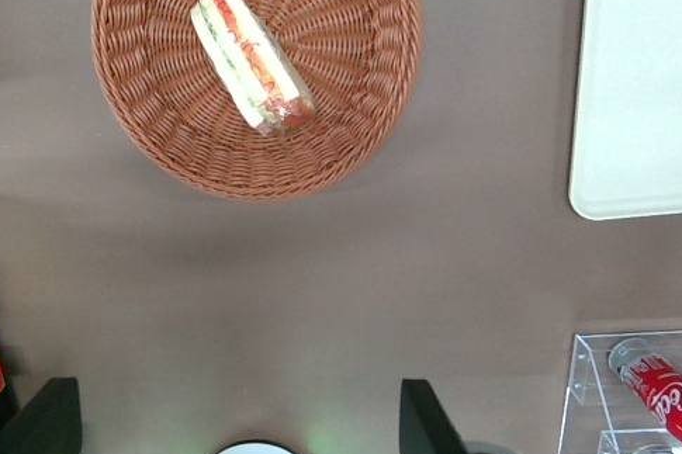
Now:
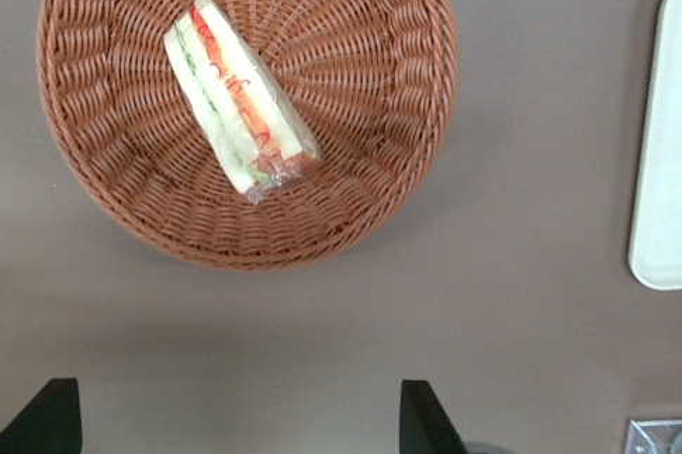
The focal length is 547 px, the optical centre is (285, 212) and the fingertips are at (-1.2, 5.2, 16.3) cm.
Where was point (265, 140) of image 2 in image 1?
[271, 87]
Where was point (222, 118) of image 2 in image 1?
[238, 72]
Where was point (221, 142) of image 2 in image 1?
[237, 91]
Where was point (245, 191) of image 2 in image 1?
[256, 126]
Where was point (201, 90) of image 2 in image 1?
[221, 52]
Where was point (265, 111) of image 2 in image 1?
[271, 66]
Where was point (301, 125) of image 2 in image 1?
[300, 81]
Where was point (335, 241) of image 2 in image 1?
[326, 175]
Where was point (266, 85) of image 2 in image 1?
[272, 46]
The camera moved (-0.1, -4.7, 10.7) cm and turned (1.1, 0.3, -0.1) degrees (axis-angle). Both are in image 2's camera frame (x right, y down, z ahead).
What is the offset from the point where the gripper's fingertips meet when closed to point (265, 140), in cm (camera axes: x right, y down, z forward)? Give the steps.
Same point in image 1: (271, 87)
Lens distortion: small
Corrected for the turn = (271, 87) rotated by (-1.1, -0.3, 0.1) degrees = (268, 98)
Parallax in y = 98 − 140 = -42 px
Pixels from centre = 98 − 212 = -114 px
Depth = (focal length × move down − pixels from centre × move ahead) ÷ parallax = (547 × (-4.7) − (-114) × 10.7) ÷ (-42) = (-2570.9 − (-1219.8)) ÷ (-42) = -1351.1 ÷ (-42) = 32.2 cm
Right of the camera = (x − centre x) × depth ÷ focal length = (265 − 285) × 32.2 ÷ 547 = -1.2 cm
Down from the camera = (y − centre y) × depth ÷ focal length = (140 − 212) × 32.2 ÷ 547 = -4.2 cm
From the fingertips = (right, down, depth) − fingertips = (-1.2, -4.2, 32.2) − (-1.2, 5.2, 16.3) = (0.0, -9.4, 15.9) cm
Between the fingers? no
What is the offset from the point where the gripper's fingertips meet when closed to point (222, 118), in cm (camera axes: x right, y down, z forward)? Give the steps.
Same point in image 1: (238, 72)
Lens distortion: small
Corrected for the turn = (238, 72) rotated by (-1.1, -0.3, 0.1) degrees = (236, 83)
Parallax in y = 83 − 118 = -35 px
Pixels from centre = 83 − 212 = -129 px
Depth = (focal length × move down − pixels from centre × move ahead) ÷ parallax = (547 × (-4.7) − (-129) × 10.7) ÷ (-35) = (-2570.9 − (-1380.3)) ÷ (-35) = -1190.6 ÷ (-35) = 34.0 cm
Right of the camera = (x − centre x) × depth ÷ focal length = (222 − 285) × 34.0 ÷ 547 = -3.9 cm
Down from the camera = (y − centre y) × depth ÷ focal length = (118 − 212) × 34.0 ÷ 547 = -5.8 cm
From the fingertips = (right, down, depth) − fingertips = (-3.9, -5.8, 34.0) − (-1.2, 5.2, 16.3) = (-2.7, -11.0, 17.7) cm
Between the fingers? no
